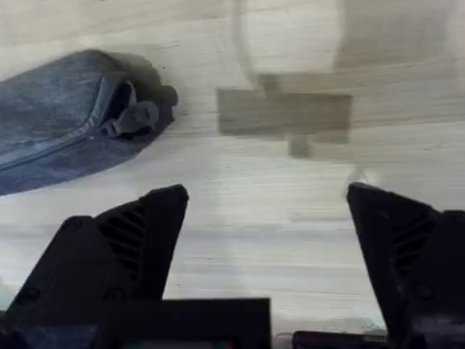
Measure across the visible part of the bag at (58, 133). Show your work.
True size ~ 9.2 cm
Endpoints: (38, 67), (73, 178)
Size in the image = sqrt((73 - 38)**2 + (178 - 67)**2) = 116 px
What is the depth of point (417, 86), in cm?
24.8
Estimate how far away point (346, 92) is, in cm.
25.9
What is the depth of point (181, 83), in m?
0.28
